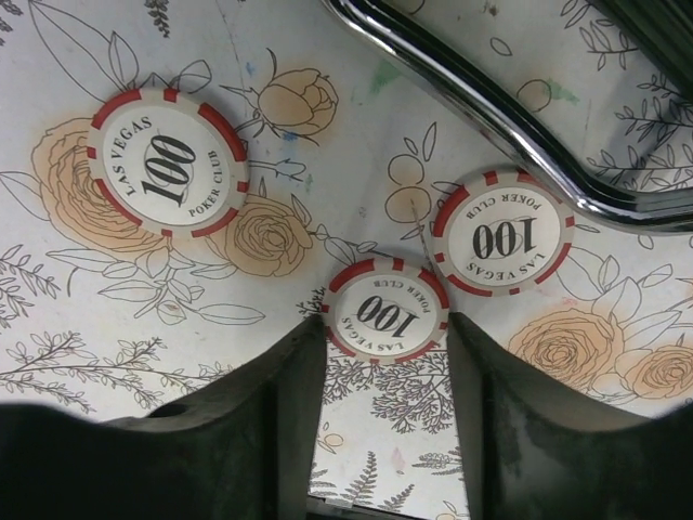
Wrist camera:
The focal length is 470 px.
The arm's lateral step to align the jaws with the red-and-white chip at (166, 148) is 55mm to the left.
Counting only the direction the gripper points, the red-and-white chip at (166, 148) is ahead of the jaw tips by 16mm.
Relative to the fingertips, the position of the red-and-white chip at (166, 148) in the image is higher.
